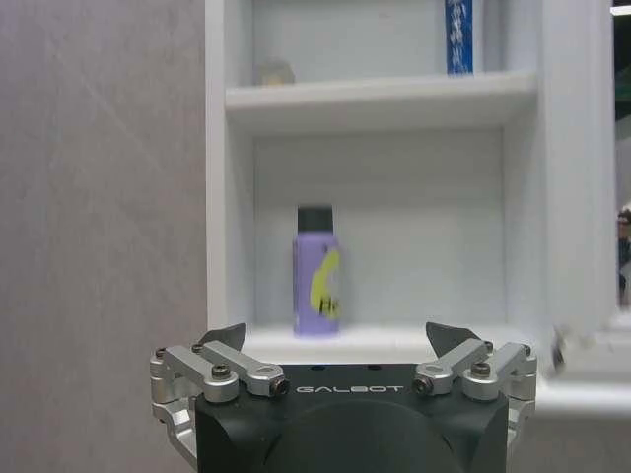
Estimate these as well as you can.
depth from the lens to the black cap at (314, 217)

12.7 inches

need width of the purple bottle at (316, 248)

1.5 inches

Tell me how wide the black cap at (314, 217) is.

0.8 inches

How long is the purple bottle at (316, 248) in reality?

4.3 inches

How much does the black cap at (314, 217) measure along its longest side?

1.2 inches

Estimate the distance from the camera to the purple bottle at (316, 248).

12.7 inches

